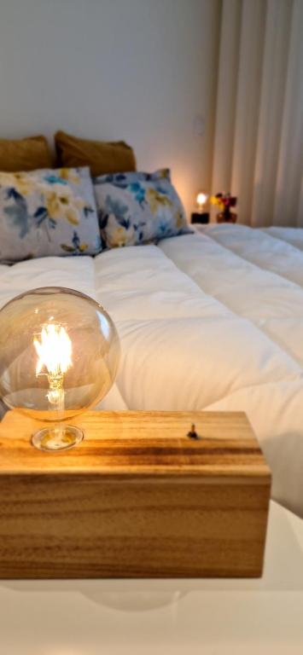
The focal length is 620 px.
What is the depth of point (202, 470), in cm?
121.9
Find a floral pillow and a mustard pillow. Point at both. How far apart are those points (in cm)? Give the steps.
Floral pillow: pixel (138, 208), depth ~ 315.8 cm
Mustard pillow: pixel (95, 154), depth ~ 358.1 cm
Gap in the image plane ~ 47.1 cm
Depth gap = 358.1 - 315.8 = 42.3 cm
Distance = sqrt(gap in the image plane**2 + depth gap**2) = sqrt(47.1**2 + 42.3**2) = 63.3 cm
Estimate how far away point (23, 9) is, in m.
3.681
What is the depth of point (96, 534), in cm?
124.8
